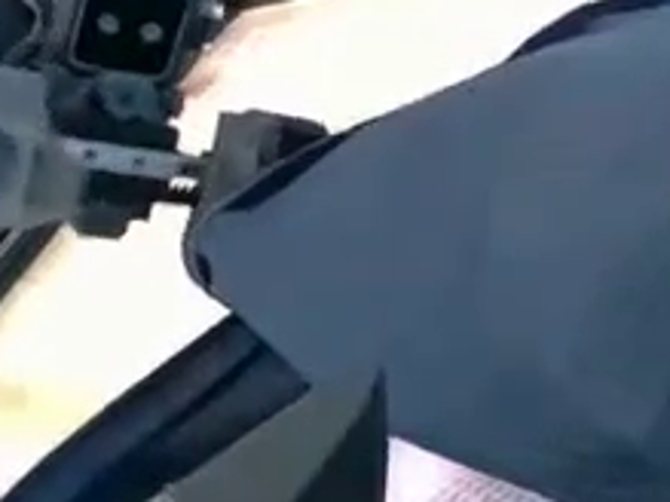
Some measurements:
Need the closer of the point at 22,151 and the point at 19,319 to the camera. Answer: point at 22,151
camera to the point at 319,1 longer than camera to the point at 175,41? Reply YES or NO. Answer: YES
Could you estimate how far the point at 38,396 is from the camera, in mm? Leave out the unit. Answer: 597
